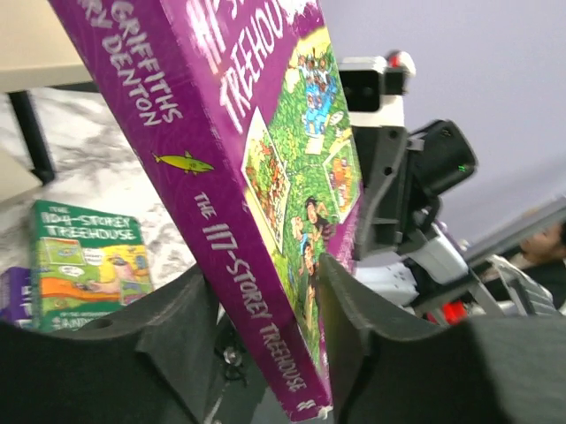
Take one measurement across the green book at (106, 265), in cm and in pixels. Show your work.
True span ≈ 13.0 cm
Edges: (31, 265), (148, 265)
Span in the image = 148 - 31 = 117 px
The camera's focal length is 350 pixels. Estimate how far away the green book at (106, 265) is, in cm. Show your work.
Depth = focal length · true span / span in the image = 350 · 13.0 / 117 = 38.9 cm
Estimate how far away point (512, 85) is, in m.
0.608
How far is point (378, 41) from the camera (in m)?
0.636
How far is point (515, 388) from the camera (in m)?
0.030
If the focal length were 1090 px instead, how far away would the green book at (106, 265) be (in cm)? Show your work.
Depth = focal length · true span / span in the image = 1090 · 13.0 / 117 = 121.1 cm
